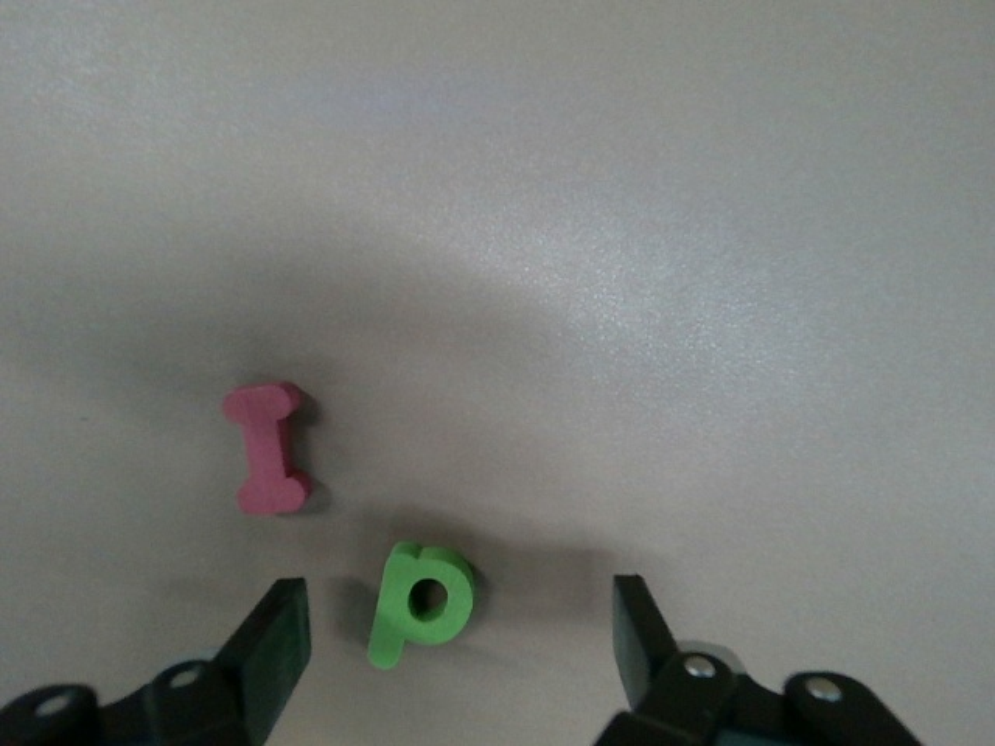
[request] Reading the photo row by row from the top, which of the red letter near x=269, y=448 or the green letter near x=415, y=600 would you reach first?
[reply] the red letter
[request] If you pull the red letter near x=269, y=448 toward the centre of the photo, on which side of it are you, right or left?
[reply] right
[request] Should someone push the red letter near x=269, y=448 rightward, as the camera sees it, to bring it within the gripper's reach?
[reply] yes
